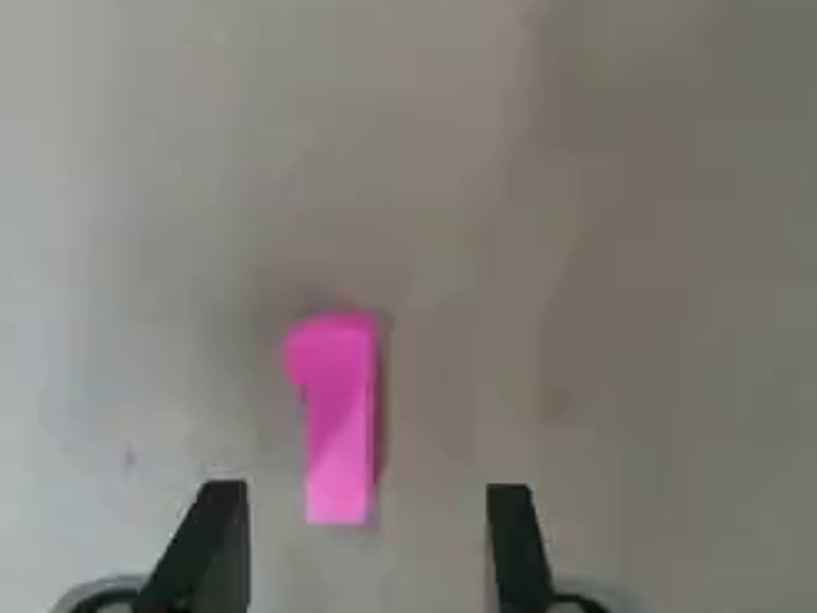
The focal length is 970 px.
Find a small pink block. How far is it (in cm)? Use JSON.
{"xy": [330, 352], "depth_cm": 17.5}
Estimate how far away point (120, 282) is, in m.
0.186
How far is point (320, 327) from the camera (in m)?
0.177
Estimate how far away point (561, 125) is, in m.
0.177
